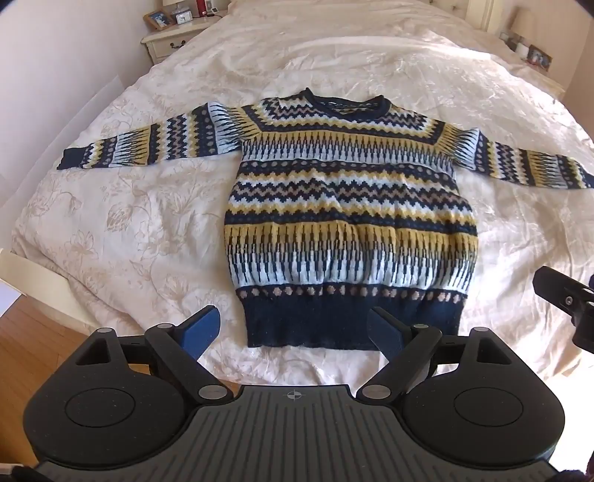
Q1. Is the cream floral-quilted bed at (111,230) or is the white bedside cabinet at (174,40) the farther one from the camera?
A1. The more distant is the white bedside cabinet.

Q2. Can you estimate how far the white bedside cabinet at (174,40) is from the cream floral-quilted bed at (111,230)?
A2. Looks like 171.0 centimetres.

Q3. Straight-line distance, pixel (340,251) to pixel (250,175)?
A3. ~19.4 centimetres

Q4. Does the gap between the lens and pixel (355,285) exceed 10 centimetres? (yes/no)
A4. yes

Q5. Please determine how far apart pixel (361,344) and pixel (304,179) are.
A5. roughly 25.2 centimetres

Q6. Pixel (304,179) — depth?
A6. The camera is 41.3 centimetres from pixel (304,179).

